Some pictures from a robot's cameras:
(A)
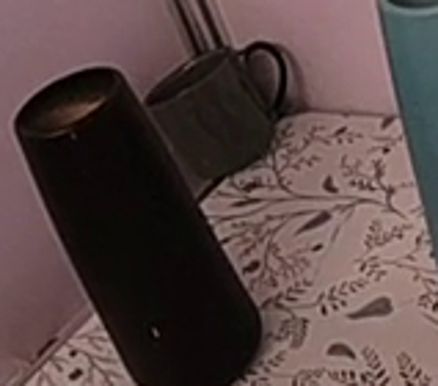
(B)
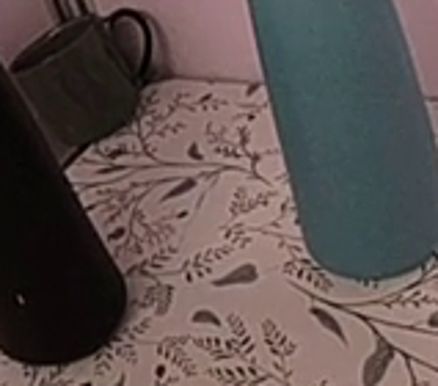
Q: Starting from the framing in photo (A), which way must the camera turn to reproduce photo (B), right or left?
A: right
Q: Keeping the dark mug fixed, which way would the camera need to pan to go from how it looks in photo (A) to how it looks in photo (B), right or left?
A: right
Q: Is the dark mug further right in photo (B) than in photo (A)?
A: no
